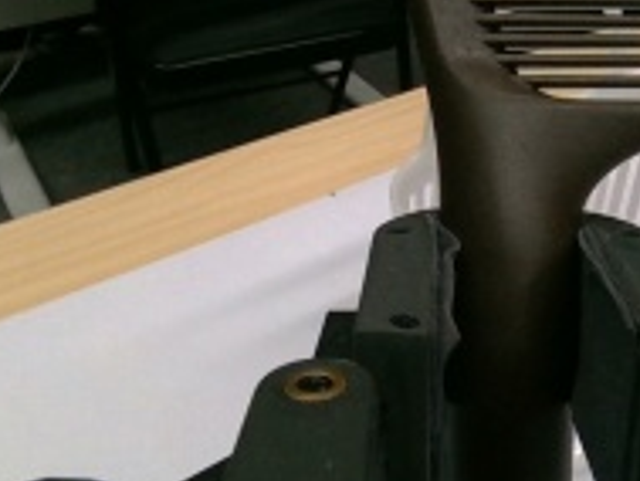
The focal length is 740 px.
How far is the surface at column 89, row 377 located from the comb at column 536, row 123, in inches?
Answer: 9.7 inches.
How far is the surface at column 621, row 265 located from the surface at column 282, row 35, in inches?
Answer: 41.2 inches.
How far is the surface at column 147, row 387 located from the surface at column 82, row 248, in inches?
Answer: 5.0 inches.
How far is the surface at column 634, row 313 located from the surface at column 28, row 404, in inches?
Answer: 10.3 inches.
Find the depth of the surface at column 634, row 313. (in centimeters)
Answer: 7.5 centimeters.
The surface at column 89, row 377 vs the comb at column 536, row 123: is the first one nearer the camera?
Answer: Nope.
